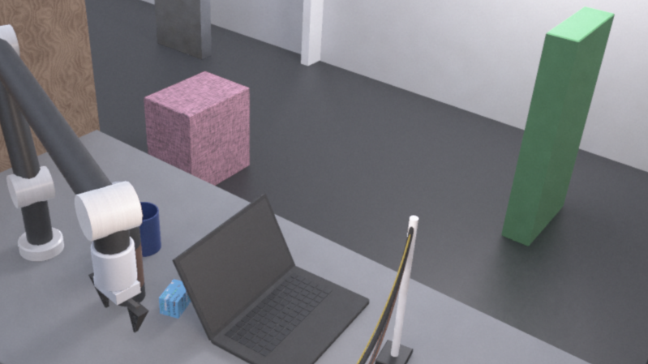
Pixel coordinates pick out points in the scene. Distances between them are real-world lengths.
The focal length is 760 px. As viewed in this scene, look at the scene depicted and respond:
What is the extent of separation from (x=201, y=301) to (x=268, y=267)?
0.22 m

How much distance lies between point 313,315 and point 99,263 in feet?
1.87

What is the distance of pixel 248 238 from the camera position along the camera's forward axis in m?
1.73

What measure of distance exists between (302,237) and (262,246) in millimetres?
216

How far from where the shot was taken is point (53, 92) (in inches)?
86.52

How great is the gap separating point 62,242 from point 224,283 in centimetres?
47.4

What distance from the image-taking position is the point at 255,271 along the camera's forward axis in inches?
68.31

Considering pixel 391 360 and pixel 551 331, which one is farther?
pixel 551 331

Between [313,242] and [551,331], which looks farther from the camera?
[551,331]

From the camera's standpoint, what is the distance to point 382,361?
1581mm

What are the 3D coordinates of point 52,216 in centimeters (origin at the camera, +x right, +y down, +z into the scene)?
(-71.7, 9.0, 197.9)

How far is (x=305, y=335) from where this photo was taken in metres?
1.64

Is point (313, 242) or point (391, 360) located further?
point (313, 242)

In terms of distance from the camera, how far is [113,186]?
1256 mm

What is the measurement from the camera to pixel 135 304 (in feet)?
4.35

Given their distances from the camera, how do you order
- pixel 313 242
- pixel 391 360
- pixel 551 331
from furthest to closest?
pixel 551 331 > pixel 313 242 > pixel 391 360

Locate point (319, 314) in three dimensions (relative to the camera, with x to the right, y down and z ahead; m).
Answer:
(-0.009, 0.297, 1.697)

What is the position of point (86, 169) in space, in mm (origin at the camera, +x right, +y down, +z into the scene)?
(-411, -21, 1298)

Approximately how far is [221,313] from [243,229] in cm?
20.1

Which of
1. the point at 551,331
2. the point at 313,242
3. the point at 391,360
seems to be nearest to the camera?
the point at 391,360

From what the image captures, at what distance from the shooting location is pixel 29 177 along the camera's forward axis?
1726mm

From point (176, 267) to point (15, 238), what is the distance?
0.57 m

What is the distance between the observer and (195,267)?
159.7 centimetres
